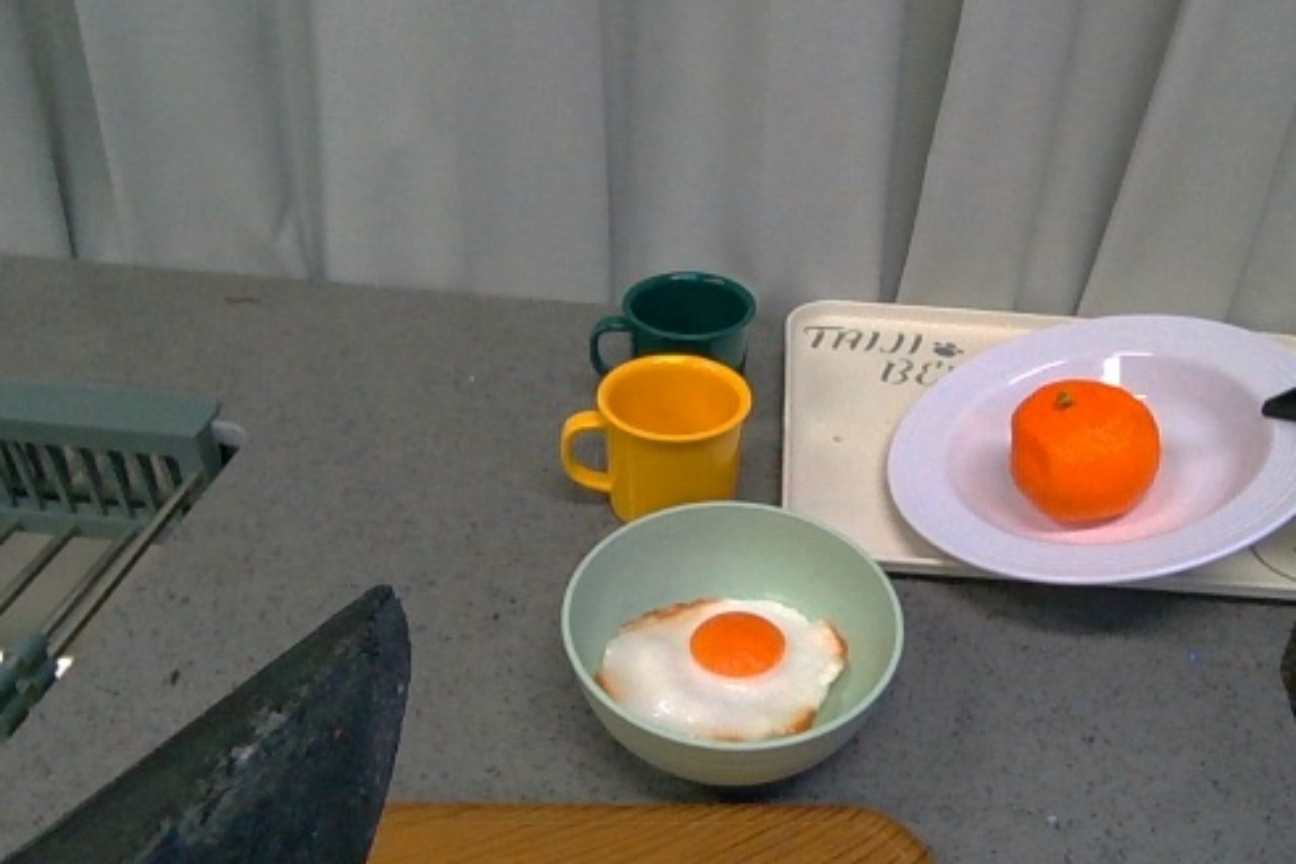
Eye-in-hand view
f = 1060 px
Prompt: How wide is the orange at (1086, 438) from the gripper's point of view? Report lengths in inches.
Response: 2.8

